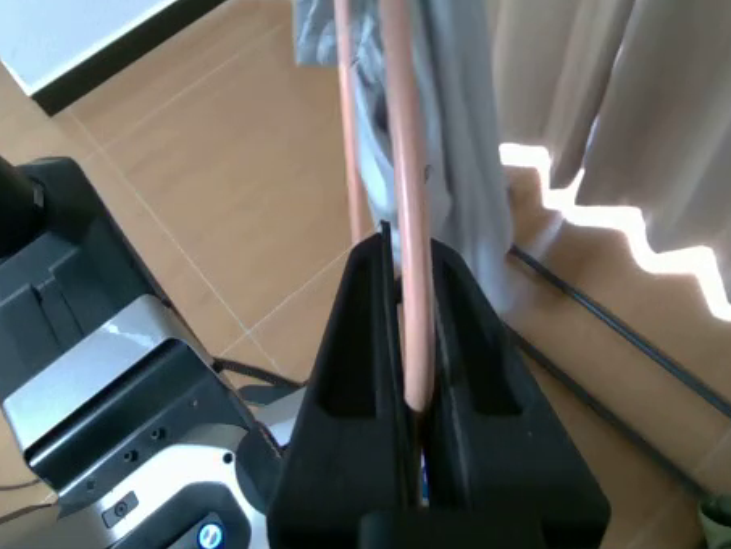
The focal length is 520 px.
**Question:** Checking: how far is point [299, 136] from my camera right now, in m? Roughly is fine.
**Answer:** 1.6

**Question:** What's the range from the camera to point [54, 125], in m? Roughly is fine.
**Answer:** 1.8

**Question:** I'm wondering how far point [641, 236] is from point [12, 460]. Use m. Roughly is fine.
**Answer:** 1.5

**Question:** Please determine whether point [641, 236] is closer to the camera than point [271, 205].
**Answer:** Yes.

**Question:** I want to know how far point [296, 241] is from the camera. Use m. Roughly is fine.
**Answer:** 1.4

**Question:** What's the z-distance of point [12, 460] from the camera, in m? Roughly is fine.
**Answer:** 1.2

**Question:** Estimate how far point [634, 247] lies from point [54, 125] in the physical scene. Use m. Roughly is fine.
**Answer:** 1.8

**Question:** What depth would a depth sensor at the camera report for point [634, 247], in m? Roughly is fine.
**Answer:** 1.2

